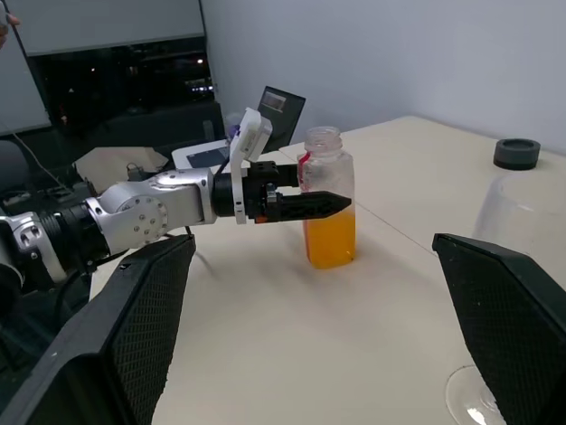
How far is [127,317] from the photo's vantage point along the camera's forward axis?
6.2 cm

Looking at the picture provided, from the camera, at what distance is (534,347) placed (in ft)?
0.211

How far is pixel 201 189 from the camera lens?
359 mm

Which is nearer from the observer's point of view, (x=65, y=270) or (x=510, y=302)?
(x=510, y=302)

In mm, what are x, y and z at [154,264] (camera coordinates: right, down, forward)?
(-27, 11, 75)

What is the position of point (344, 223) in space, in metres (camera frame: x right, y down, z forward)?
(0.066, 0.012, 0.389)

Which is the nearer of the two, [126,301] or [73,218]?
[126,301]

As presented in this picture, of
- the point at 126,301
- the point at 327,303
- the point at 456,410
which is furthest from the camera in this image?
the point at 327,303

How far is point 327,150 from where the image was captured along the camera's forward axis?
1.190ft

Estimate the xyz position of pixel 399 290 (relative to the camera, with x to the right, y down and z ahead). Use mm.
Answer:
(121, 81, 373)

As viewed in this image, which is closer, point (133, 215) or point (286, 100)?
point (133, 215)

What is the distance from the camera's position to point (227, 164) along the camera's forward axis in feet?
1.306

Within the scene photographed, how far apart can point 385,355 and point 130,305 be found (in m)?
0.287

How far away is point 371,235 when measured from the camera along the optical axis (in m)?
0.463

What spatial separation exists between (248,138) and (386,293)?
0.210 metres

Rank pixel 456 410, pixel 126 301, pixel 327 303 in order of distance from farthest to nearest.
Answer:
pixel 327 303, pixel 456 410, pixel 126 301

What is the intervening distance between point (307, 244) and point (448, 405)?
20.3 cm

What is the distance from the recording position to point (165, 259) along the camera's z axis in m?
0.080

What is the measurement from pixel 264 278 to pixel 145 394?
342mm

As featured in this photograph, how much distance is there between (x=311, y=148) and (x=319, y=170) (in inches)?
0.97

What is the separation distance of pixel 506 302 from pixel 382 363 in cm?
25.5

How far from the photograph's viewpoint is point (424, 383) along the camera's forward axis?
0.278 metres

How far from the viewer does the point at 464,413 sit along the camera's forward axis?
0.255 metres
